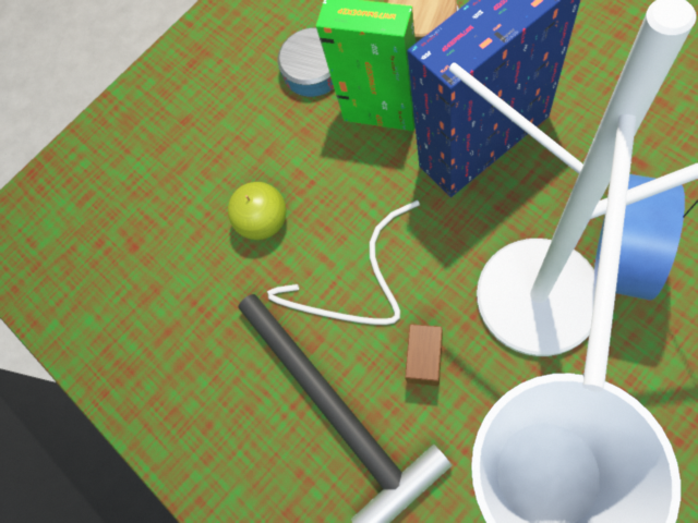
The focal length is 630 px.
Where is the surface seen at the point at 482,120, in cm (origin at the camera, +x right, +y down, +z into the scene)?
(13.3, -14.0, 62.4)

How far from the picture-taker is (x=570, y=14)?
576mm

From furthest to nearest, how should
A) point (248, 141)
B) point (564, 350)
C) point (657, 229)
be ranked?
point (248, 141) > point (564, 350) > point (657, 229)

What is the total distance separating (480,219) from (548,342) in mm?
159

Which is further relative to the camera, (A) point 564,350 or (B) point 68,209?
(B) point 68,209

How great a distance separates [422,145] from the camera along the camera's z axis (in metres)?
0.689

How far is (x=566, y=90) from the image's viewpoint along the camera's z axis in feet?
2.482

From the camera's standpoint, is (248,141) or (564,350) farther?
(248,141)

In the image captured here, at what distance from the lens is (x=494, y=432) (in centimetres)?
30.3

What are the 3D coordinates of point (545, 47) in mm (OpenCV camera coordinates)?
(186, -202, 593)

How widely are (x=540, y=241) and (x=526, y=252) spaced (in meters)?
0.020

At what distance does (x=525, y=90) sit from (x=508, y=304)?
0.222 meters

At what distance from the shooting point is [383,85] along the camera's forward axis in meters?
0.692

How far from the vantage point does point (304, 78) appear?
77.7cm

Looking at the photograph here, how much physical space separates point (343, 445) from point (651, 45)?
50.2 cm

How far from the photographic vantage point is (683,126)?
2.359 feet

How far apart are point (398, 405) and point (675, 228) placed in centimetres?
31.7

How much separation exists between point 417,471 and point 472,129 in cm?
34.2

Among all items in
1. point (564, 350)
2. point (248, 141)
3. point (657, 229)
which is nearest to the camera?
point (657, 229)

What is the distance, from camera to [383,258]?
0.722m

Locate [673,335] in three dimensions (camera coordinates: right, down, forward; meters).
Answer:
(0.334, 0.076, 0.647)

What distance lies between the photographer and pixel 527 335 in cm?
65.6
